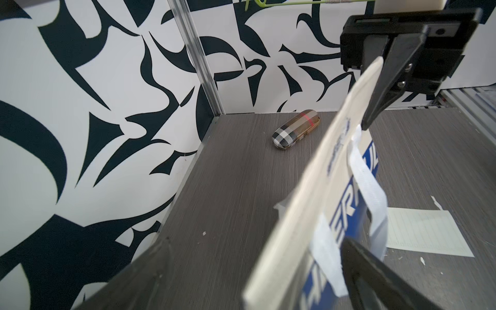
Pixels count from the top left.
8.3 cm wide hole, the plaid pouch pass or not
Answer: Yes
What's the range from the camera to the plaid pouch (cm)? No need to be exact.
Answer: 48 cm
